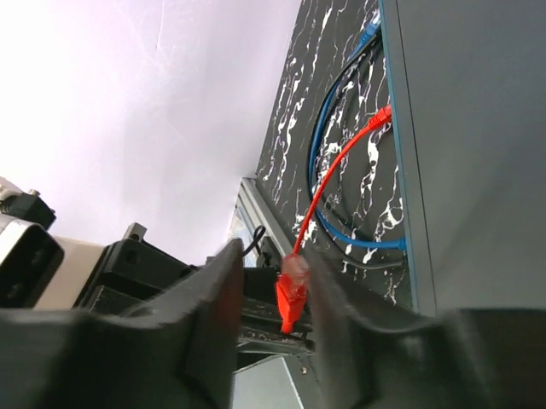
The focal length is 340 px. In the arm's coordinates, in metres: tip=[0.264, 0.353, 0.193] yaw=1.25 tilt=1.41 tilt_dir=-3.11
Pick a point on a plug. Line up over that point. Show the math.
Plug: pixel (292, 294)
Going straight down, the gripper lands at: (474, 266)
Error right in the picture ≈ 0.000 m
Error up in the picture ≈ -0.019 m
Picture right, in the arm's axes = (cos(yaw), sin(yaw)) = (cos(1.25), sin(1.25)) = (0.315, 0.949)
Picture up, in the arm's axes = (-sin(yaw), cos(yaw)) = (-0.949, 0.315)
Move = error right × picture right + error up × picture up = 0.000 × (0.315, 0.949) + (-0.019) × (-0.949, 0.315) = (0.018, -0.006) m
Goal = tip + move = (0.264, 0.353) + (0.018, -0.006) = (0.282, 0.347) m
Distance to move = √(0.018² + (-0.006)²) = 0.019 m
Lined up already (within 0.02 m)? 0.019 < 0.02, so yes
